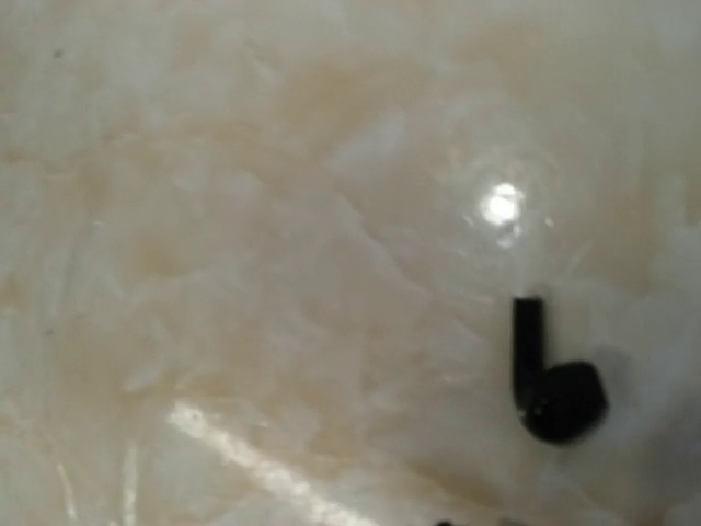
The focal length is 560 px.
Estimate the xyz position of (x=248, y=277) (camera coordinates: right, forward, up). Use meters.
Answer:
(-0.026, 0.151, -0.004)

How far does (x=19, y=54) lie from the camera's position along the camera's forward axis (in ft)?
0.734

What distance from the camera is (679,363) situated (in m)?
0.103

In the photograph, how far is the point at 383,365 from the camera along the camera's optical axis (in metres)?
0.131

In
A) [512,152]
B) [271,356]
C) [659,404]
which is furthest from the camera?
[271,356]

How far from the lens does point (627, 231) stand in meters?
0.111

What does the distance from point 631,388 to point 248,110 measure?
0.124 meters

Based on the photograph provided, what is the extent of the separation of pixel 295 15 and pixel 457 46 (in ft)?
0.172

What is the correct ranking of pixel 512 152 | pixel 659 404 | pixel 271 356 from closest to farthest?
pixel 659 404
pixel 512 152
pixel 271 356

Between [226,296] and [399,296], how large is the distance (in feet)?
0.167

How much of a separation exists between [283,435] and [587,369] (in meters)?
0.077

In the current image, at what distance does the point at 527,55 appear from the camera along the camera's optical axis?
12.5cm

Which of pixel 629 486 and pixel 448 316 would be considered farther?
pixel 448 316

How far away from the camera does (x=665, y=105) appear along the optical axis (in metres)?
0.110

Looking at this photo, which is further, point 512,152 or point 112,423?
point 112,423

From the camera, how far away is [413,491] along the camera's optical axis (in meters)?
0.124

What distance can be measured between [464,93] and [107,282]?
126 mm

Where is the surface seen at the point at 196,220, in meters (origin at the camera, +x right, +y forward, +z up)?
(-0.044, 0.162, 0.013)

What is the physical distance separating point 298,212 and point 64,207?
10.1 cm

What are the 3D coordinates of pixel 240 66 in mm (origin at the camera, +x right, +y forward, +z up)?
(-32, 163, 60)

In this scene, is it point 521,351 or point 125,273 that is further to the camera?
point 125,273

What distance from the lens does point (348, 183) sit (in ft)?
0.464

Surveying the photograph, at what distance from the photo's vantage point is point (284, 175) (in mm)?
150
